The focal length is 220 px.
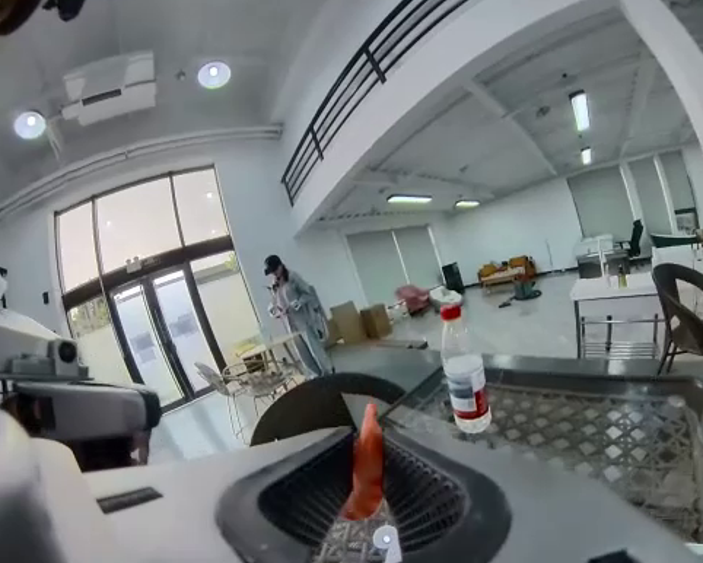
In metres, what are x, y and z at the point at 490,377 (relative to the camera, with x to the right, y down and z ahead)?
(0.322, 0.213, 0.419)

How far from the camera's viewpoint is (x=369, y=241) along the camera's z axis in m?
5.226

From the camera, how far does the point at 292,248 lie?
4.215m

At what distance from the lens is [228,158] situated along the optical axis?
3.859 m

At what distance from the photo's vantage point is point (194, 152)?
11.721ft

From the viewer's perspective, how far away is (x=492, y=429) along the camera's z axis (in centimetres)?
27.3

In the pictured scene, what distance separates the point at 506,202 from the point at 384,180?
4064mm

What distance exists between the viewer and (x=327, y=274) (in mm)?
4477

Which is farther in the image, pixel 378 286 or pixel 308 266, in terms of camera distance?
pixel 378 286

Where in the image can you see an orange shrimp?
(363, 467)

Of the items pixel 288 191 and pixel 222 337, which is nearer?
pixel 222 337

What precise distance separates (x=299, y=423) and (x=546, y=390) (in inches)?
28.47

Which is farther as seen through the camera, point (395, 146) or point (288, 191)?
point (288, 191)

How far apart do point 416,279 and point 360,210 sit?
2.423 metres

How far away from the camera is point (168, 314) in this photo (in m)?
3.217

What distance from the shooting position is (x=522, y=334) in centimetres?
228.2

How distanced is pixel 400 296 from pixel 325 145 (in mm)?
3664

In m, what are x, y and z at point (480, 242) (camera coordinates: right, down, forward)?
(3.678, -1.215, 5.793)
